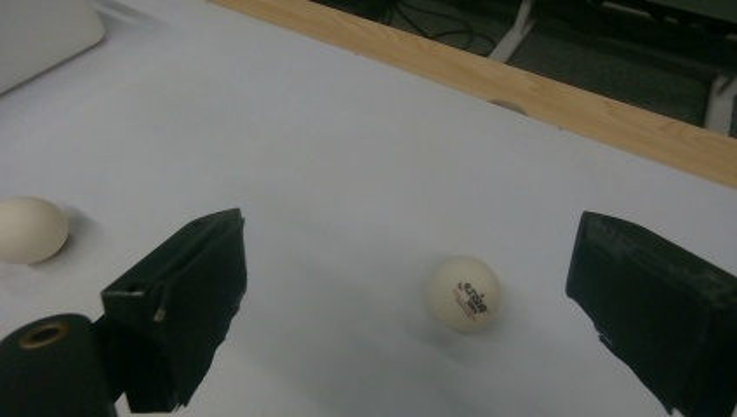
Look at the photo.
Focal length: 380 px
If the arm adds an item to the right end of the row formed by the cream-white ball at (33, 226) and the white ping-pong ball at (464, 289), which one does it go next to, the cream-white ball at (33, 226) or the white ping-pong ball at (464, 289)?
(A) the white ping-pong ball
(B) the cream-white ball
=> (A) the white ping-pong ball
Which way should the camera turn, left or right, for the cream-white ball at (33, 226) to leave the frame before whatever is at the centre of the current view does?
(A) left
(B) right
=> (B) right
With a dark bar growing down from the image's top, would the white ping-pong ball at (464, 289) stay uncovered longer than the cream-white ball at (33, 226)?
(A) yes
(B) no
=> (A) yes
